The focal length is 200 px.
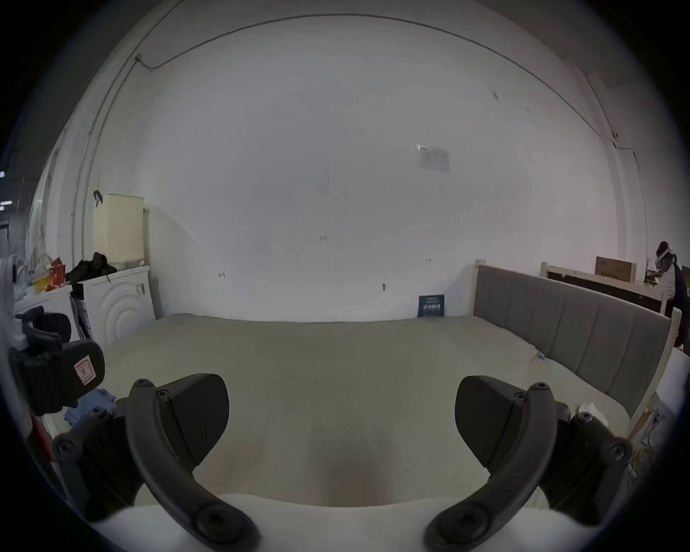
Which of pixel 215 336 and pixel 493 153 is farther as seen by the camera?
pixel 493 153

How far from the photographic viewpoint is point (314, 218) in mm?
1073

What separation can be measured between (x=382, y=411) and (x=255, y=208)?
1.128 metres

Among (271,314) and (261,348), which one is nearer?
(261,348)

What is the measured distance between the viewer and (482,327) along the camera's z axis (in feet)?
2.856

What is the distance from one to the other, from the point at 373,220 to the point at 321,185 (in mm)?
346

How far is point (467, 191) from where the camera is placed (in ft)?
3.534

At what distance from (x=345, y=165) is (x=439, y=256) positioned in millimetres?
759

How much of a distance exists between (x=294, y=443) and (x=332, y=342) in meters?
0.528

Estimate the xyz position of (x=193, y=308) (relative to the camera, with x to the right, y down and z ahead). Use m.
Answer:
(-1.017, 0.213, 1.119)

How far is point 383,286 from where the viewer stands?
1143 mm

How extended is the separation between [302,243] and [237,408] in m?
0.857

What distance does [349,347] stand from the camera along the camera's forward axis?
32.08 inches

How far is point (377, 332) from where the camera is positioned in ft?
3.109

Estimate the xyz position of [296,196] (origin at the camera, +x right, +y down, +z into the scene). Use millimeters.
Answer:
(-268, -443, 1050)

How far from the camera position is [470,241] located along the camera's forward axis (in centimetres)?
112.3

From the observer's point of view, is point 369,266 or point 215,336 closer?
point 215,336

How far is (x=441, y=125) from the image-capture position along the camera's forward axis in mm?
1001

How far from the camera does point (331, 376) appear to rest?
1.991 feet

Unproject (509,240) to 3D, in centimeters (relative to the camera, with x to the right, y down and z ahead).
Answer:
(116.4, -25.3, 113.3)

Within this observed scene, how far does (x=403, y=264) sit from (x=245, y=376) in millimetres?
952
